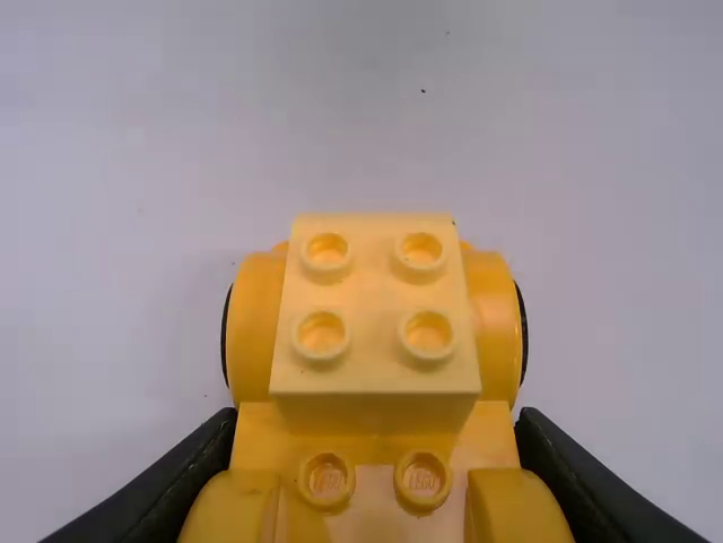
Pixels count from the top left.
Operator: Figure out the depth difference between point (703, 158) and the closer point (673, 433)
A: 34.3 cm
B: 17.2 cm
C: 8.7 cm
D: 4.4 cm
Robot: D
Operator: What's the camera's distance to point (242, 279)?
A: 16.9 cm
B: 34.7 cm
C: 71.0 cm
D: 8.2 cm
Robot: D
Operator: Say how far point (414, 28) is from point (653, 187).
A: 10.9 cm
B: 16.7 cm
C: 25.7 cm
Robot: A
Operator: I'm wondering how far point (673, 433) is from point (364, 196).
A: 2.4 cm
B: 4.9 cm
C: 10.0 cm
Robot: C
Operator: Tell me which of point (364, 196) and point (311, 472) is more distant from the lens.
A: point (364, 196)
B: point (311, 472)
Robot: A
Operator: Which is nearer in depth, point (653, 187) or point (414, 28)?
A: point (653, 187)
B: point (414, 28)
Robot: A
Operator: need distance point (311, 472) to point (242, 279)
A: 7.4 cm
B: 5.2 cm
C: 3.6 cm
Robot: C
